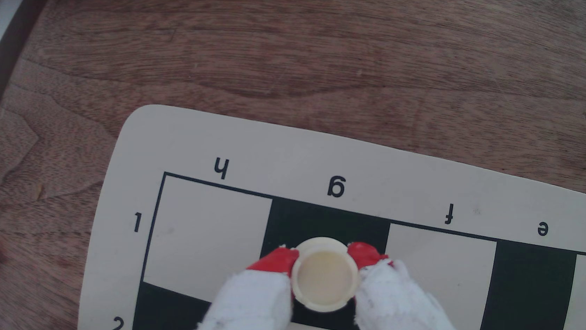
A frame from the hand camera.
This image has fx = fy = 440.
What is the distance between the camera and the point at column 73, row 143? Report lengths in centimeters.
From where the picture was taken, the point at column 73, row 143 is about 14.6 cm away.
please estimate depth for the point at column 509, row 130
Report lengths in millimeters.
The point at column 509, row 130 has a depth from the camera of 137 mm.
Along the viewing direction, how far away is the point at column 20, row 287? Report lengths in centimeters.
The z-distance from the camera to the point at column 20, row 287 is 13.4 cm.
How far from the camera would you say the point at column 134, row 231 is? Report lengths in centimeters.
The range from the camera to the point at column 134, row 231 is 13.6 cm.
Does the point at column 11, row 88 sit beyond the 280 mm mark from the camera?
no
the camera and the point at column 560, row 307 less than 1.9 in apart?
no
